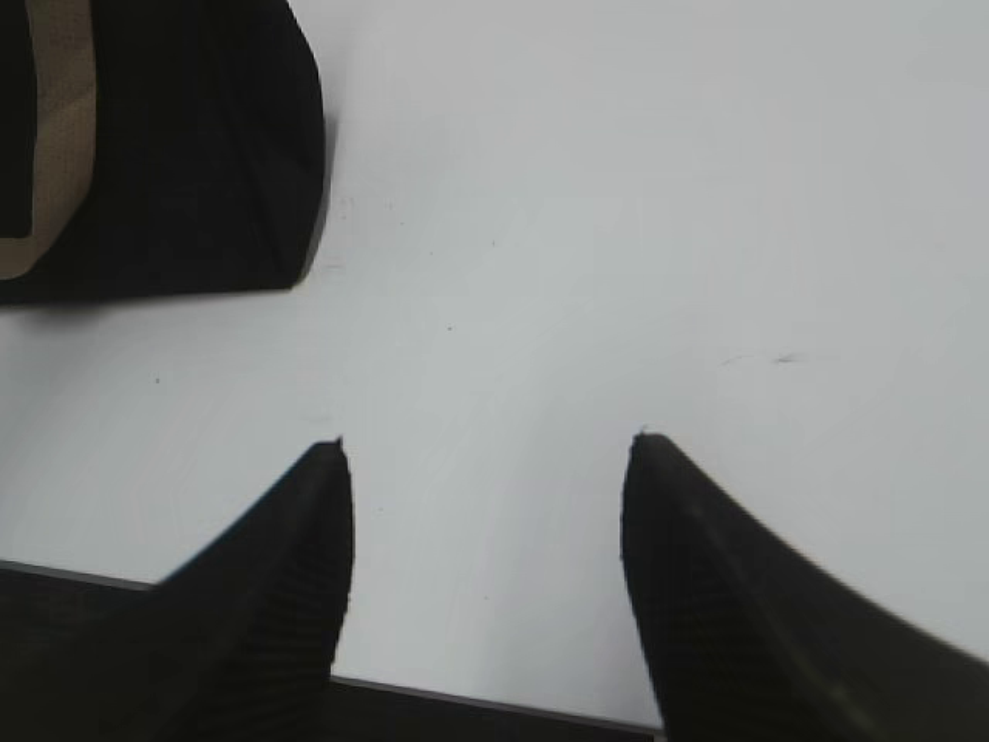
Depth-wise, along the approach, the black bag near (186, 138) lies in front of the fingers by 264 mm.
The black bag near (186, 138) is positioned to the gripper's left.
